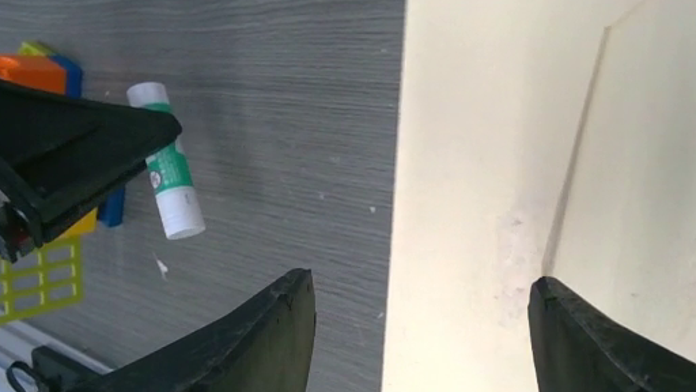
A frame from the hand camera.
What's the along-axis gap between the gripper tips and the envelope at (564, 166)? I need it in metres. 0.087
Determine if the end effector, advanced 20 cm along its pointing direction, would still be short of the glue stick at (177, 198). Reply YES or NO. NO.
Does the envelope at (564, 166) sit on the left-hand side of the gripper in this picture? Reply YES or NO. NO.
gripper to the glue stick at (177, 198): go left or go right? left
